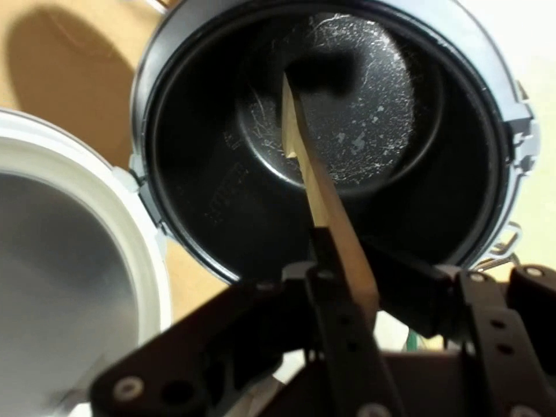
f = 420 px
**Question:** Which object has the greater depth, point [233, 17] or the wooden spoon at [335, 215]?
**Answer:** point [233, 17]

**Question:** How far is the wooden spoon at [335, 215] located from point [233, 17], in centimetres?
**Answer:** 13.9

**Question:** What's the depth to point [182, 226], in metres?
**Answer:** 0.337

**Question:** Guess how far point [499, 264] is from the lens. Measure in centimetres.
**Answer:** 54.5

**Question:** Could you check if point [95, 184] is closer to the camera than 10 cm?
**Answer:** Nope

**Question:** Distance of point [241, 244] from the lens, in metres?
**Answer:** 0.377

